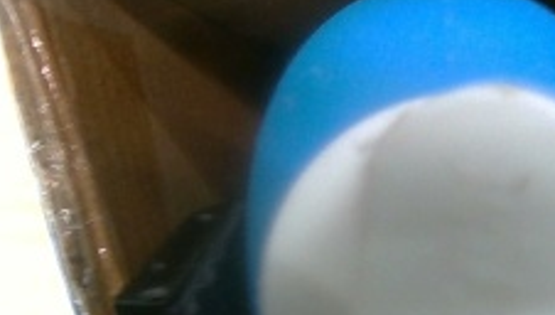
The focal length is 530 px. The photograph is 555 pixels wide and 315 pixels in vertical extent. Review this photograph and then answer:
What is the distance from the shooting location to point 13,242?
30.3 centimetres

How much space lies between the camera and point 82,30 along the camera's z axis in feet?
0.30

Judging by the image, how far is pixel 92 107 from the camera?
91mm

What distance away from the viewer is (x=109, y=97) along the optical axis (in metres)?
0.10

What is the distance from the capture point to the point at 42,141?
0.08m

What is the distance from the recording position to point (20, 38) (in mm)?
82

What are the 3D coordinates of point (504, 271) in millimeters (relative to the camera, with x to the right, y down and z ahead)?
(26, 13, 57)

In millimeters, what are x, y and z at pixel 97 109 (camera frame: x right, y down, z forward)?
(-29, -7, 93)

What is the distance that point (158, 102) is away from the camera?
4.43 inches

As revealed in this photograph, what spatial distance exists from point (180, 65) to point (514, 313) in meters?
0.08

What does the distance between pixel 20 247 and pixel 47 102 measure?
24.8cm

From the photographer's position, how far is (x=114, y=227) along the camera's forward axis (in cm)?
8.2

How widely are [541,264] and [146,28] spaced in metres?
0.08

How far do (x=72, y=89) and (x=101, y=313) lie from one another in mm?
35

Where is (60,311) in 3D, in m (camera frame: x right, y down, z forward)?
(-0.114, 0.082, 0.297)

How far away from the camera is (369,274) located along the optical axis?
0.06m
